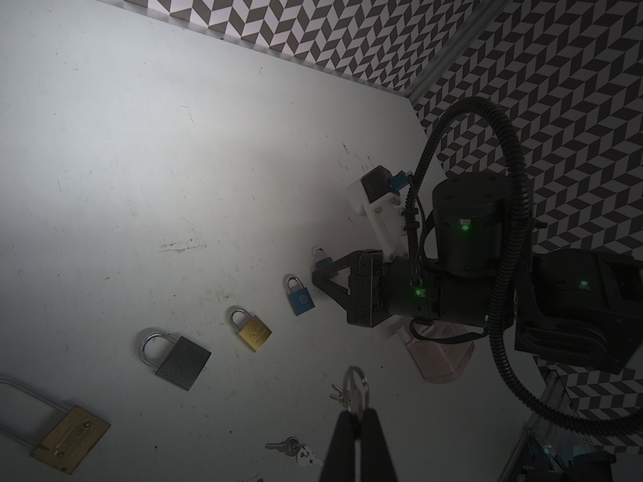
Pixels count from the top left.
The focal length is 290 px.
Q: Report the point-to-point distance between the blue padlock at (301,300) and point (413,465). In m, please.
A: 0.226
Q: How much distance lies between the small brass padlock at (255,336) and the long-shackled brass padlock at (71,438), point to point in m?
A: 0.134
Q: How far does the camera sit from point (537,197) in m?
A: 0.597
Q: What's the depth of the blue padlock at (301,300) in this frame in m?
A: 0.326
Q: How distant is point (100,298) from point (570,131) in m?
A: 0.768
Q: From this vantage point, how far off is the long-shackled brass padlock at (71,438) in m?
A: 0.197
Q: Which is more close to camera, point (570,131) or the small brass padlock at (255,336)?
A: small brass padlock at (255,336)
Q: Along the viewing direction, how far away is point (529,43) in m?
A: 0.574
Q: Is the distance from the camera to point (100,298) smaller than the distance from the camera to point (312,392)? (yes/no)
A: Yes.
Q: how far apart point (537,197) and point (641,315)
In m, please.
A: 0.527
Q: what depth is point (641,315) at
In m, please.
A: 0.163
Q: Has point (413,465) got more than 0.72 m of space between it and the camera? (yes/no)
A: No.
